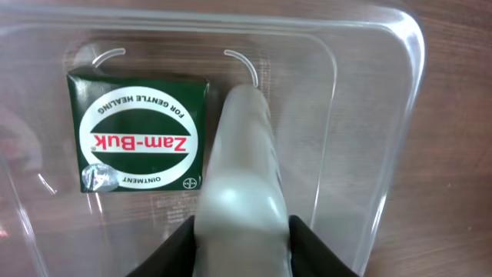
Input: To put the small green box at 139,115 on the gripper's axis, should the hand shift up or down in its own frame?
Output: up
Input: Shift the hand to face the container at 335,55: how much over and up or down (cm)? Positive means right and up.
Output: [+6.5, +4.8]
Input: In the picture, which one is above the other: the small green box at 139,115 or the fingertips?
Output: the small green box at 139,115
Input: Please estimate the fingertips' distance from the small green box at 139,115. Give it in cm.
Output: 7.3
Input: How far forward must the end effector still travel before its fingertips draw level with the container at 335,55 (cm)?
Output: 11.6
